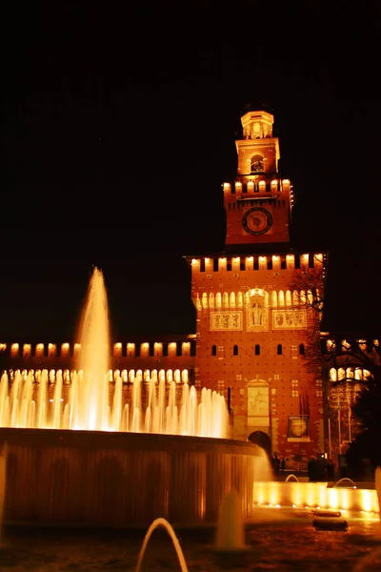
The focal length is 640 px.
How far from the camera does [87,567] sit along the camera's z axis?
7629mm

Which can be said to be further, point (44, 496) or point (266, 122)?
point (266, 122)

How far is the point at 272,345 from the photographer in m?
38.0

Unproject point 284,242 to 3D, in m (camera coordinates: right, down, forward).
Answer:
(6.01, -2.78, 40.88)

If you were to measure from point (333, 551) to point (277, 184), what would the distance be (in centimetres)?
3494

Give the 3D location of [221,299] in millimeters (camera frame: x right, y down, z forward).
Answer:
(1890, 843, 38938)

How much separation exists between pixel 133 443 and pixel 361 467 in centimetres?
1701

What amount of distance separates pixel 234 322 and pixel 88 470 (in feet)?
93.1

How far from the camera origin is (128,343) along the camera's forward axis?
134 ft

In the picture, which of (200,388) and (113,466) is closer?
(113,466)

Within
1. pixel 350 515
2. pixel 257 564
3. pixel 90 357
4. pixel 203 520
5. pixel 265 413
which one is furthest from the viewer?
pixel 265 413

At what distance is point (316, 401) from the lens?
36.5m

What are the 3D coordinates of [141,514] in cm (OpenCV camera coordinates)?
(-82, 383, 1070)

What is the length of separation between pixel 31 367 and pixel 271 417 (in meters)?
16.0

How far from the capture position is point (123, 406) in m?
40.2

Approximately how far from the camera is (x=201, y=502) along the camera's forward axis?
445 inches

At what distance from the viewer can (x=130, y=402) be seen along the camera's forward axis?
40438 millimetres

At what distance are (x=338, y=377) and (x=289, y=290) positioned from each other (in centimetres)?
587

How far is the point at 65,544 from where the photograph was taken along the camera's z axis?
30.0ft

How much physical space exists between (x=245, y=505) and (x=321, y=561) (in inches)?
183

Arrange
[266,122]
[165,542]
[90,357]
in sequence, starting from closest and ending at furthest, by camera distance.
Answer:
[165,542] → [90,357] → [266,122]

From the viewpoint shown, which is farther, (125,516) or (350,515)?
(350,515)

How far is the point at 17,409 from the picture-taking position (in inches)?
1066
